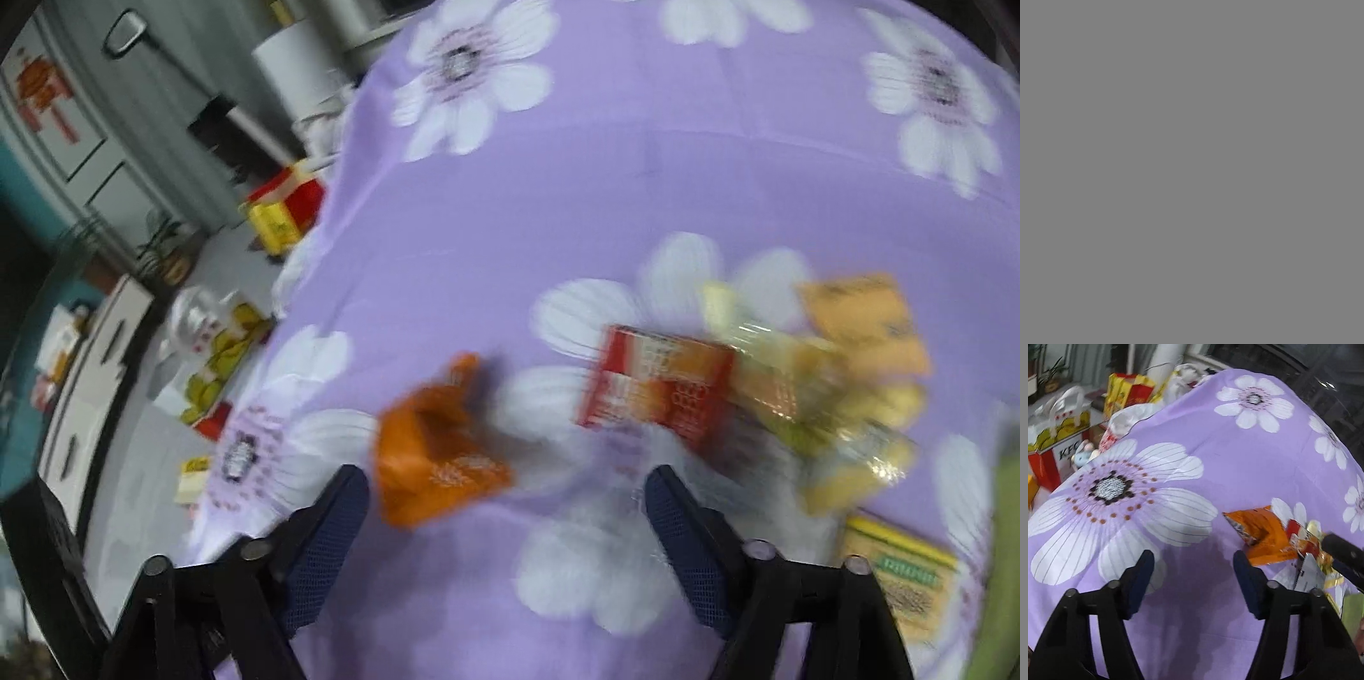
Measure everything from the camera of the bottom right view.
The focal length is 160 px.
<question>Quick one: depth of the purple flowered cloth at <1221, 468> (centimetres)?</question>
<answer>26.0 centimetres.</answer>
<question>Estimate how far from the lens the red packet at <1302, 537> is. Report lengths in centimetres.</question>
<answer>23.8 centimetres.</answer>
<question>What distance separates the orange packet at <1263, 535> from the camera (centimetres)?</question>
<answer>16.5 centimetres.</answer>
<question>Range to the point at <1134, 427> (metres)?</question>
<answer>0.300 metres.</answer>
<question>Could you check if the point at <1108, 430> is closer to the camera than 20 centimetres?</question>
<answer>No.</answer>
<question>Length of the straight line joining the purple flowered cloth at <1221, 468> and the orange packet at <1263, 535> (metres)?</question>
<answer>0.141 metres.</answer>
